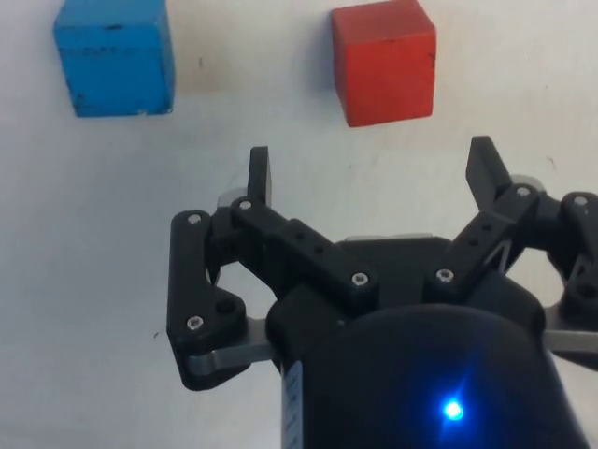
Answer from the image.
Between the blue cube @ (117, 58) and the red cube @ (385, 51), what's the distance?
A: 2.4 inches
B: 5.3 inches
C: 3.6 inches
B
